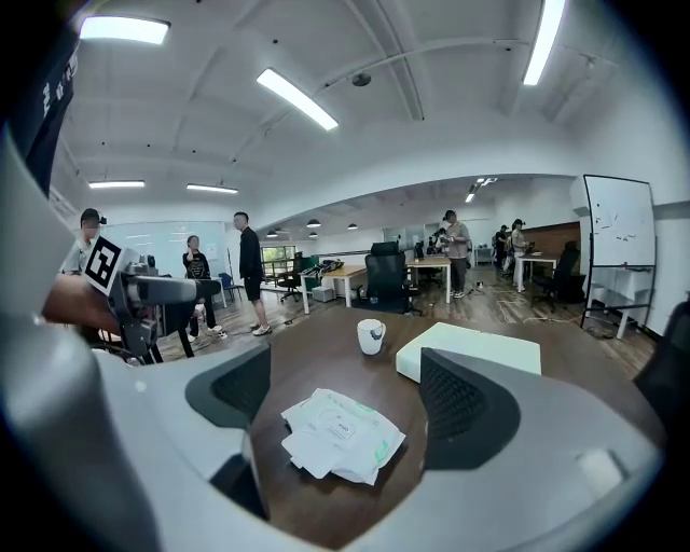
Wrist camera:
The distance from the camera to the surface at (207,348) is 1.784 m.
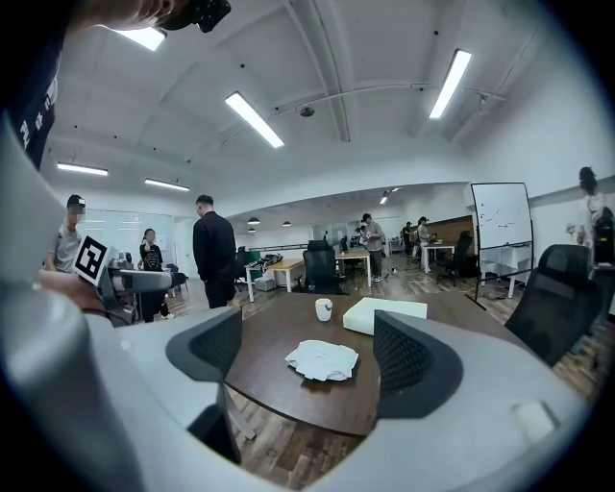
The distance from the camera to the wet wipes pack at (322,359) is 0.370 m.
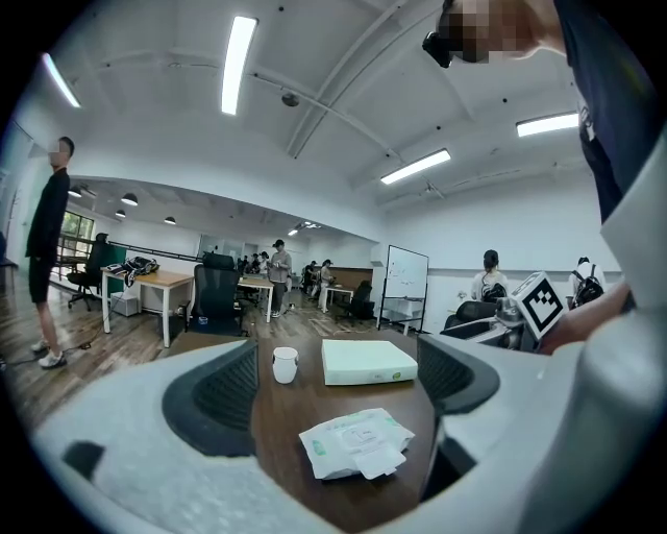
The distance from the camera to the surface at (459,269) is 2.639 m.
